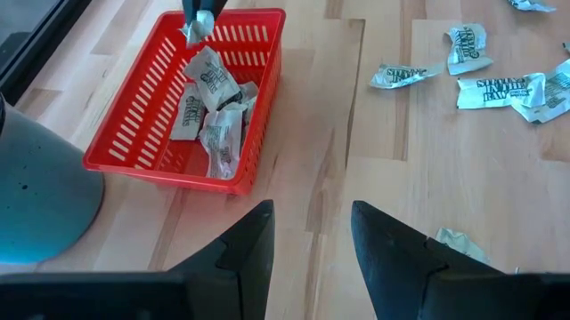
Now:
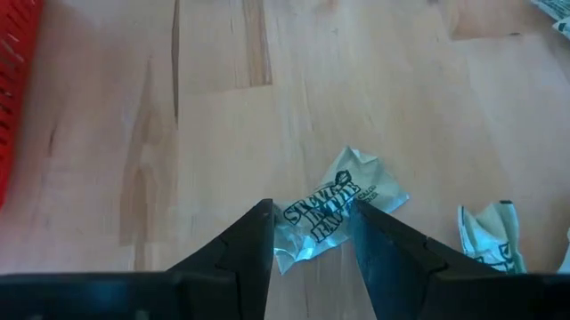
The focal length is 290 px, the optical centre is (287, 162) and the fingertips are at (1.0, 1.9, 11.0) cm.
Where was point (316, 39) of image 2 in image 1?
[441, 138]
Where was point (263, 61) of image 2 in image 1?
[403, 145]
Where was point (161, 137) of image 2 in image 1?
[335, 176]
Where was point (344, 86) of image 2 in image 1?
[454, 174]
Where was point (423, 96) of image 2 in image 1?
[509, 193]
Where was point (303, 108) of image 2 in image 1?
[424, 181]
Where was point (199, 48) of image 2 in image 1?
[365, 128]
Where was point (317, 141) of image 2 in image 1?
[430, 206]
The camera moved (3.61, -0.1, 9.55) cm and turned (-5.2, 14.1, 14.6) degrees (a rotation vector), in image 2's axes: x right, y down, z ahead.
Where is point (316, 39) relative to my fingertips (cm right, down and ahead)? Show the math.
In image 1: (441, 138)
Lens distortion: small
Corrected for the turn = (441, 138) rotated by (5.2, -14.1, -14.6) degrees = (348, 88)
Shift in y = 88 - 39 = 49 px
Pixels from centre = 88 - 162 = -74 px
Depth = (focal length * move down - pixels from centre * move ahead) / shift = (290 * (-0.1) - (-74) * 9.55) / 49 = (-29 - (-706.7)) / 49 = 677.7 / 49 = 13.8 cm
Right of the camera = (x - centre x) * depth / focal length = (316 - 287) * 13.8 / 290 = 1.4 cm
Down from the camera = (y - centre y) * depth / focal length = (39 - 162) * 13.8 / 290 = -5.9 cm
Offset = (right, down, depth) - fingertips = (1.4, -5.9, 13.8) - (1.0, 1.9, 11.0) = (0.4, -7.8, 2.8) cm
If I closed now, would that point be between the fingertips? no
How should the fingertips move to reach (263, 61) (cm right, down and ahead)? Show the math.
In image 1: (403, 145)
Lens distortion: small
Corrected for the turn = (403, 145) rotated by (5.2, -14.1, -14.6) degrees = (317, 102)
Shift in x = 317 - 263 = 54 px
Pixels from centre = 317 - 287 = 30 px
Depth = (focal length * move right - pixels from centre * move ahead) / shift = (290 * 3.61 - 30 * 9.55) / 54 = (1046.9 - 286.5) / 54 = 760.4 / 54 = 14.1 cm
Right of the camera = (x - centre x) * depth / focal length = (263 - 287) * 14.1 / 290 = -1.2 cm
Down from the camera = (y - centre y) * depth / focal length = (61 - 162) * 14.1 / 290 = -4.9 cm
Offset = (right, down, depth) - fingertips = (-1.2, -4.9, 14.1) - (1.0, 1.9, 11.0) = (-2.2, -6.8, 3.1) cm
If I closed now, would that point be between the fingertips? no
